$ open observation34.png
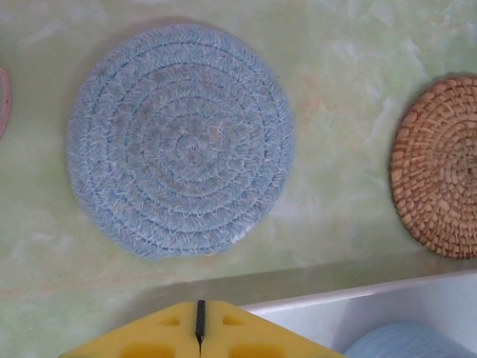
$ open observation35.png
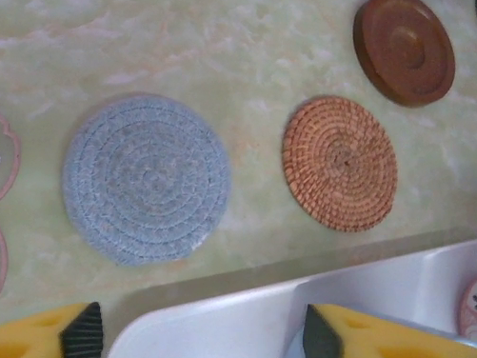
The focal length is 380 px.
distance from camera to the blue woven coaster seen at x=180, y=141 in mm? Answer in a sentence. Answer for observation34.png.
Seen from the camera, the blue woven coaster seen at x=180, y=141 lies at a depth of 169 mm.

